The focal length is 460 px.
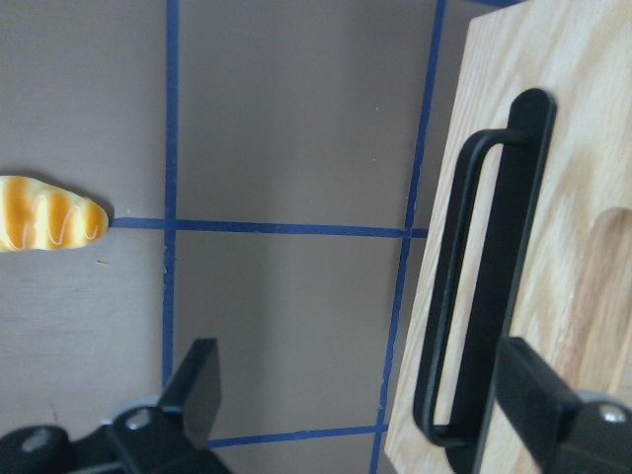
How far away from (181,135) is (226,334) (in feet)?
0.640

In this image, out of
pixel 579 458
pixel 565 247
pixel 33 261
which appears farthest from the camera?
pixel 33 261

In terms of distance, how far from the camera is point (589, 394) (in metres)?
0.210

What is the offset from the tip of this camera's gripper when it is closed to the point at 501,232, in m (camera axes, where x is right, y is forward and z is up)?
(0.087, 0.098, 0.040)

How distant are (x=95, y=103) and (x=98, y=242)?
0.118m

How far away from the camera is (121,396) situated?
1.466ft

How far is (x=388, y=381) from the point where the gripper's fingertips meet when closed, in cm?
39.0

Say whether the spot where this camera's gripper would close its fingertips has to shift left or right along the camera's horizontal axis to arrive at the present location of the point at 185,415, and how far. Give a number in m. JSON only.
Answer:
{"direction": "left", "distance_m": 0.044}

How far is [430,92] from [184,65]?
0.228 m

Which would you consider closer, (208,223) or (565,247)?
(565,247)

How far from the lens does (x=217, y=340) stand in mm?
457

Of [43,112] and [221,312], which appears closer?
[43,112]

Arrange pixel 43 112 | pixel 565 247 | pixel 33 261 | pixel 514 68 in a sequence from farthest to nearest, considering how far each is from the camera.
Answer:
pixel 33 261
pixel 43 112
pixel 514 68
pixel 565 247

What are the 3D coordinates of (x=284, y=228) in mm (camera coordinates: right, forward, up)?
(-38, 445, 7)

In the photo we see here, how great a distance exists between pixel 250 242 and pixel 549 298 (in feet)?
0.908

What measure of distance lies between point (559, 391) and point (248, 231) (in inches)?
13.86

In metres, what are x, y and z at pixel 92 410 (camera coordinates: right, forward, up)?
(-0.223, 0.443, -0.168)

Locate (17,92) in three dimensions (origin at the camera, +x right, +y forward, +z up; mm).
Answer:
(-241, 361, 112)

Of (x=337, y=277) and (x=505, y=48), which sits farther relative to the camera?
(x=337, y=277)

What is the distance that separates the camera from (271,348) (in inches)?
18.67

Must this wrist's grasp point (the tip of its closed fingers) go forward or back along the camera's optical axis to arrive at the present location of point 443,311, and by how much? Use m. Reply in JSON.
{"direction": "forward", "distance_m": 0.096}

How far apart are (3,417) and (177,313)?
7.17 inches

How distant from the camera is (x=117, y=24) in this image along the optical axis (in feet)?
1.201

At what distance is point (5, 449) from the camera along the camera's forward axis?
89 mm

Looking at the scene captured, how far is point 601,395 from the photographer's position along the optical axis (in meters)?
0.205

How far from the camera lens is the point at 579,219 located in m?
0.224

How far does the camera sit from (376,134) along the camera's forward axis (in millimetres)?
444
